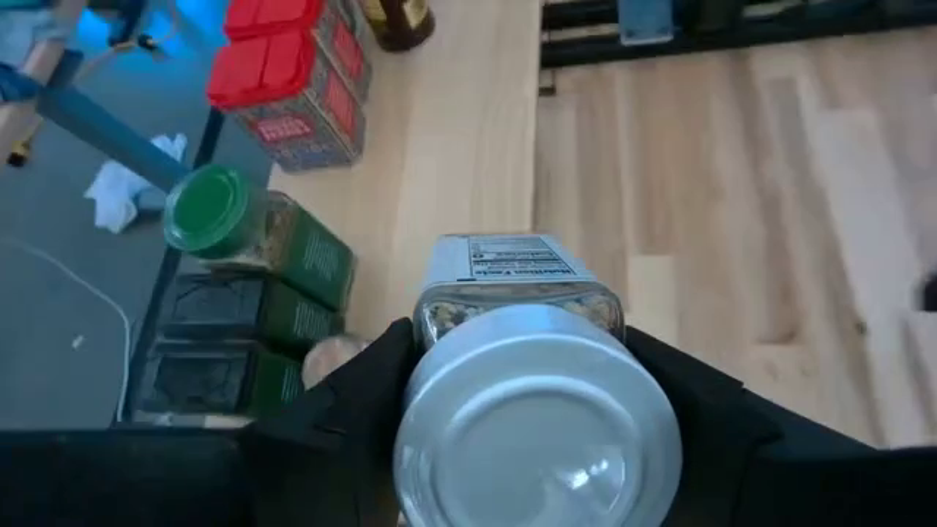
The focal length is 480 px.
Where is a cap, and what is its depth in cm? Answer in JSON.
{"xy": [538, 445], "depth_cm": 7.0}
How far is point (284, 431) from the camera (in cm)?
6.0
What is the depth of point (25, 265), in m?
1.70
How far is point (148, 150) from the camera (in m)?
1.33
